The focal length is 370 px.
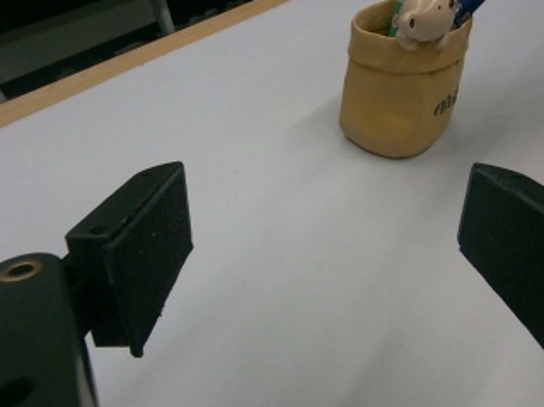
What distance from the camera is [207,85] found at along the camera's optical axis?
349 millimetres

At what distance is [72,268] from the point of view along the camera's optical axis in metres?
0.076

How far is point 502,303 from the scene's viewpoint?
16.4 centimetres

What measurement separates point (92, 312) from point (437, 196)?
197 mm

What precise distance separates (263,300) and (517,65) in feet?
1.019

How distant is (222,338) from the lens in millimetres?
172

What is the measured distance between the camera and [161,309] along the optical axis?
3.60 inches

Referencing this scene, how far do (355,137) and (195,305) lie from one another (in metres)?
0.149

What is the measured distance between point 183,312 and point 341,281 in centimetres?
8.0

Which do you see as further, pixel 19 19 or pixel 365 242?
pixel 19 19

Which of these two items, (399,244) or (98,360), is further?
(399,244)

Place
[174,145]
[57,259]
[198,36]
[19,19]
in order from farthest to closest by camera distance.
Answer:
[19,19]
[198,36]
[174,145]
[57,259]

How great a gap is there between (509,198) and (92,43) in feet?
6.093

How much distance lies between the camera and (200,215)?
0.231 meters

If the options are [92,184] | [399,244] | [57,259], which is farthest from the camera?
[92,184]

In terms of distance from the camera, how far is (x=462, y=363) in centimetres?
14.9

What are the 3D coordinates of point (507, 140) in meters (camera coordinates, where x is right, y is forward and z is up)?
(0.164, 0.245, 0.044)

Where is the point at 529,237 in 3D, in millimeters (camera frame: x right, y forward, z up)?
(58, 79, -8)

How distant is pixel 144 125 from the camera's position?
12.31 inches

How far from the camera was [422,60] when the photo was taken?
0.198 m

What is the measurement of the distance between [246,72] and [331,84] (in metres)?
0.087

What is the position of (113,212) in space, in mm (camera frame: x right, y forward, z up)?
(-34, 81, -2)

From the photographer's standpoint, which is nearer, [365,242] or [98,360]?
[98,360]
